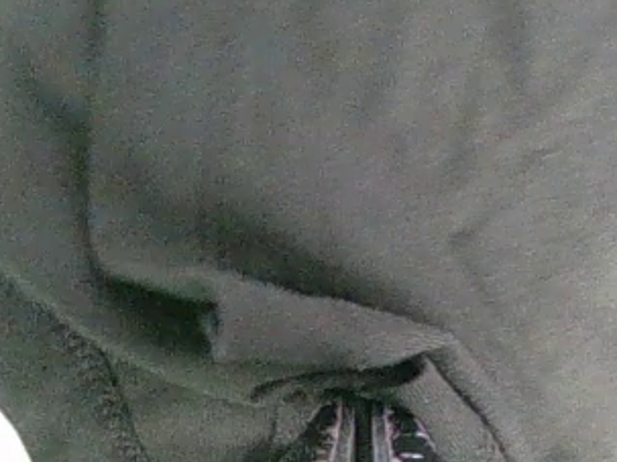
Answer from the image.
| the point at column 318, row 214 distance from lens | 14.1 centimeters. |
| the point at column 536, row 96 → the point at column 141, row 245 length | 7.5 centimeters. |
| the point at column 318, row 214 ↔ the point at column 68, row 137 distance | 4.7 centimeters. |
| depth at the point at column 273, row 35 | 13.8 centimeters. |
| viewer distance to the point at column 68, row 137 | 14.5 centimeters. |
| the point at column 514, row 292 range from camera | 14.7 centimeters. |
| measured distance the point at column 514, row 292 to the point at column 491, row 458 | 3.4 centimeters. |
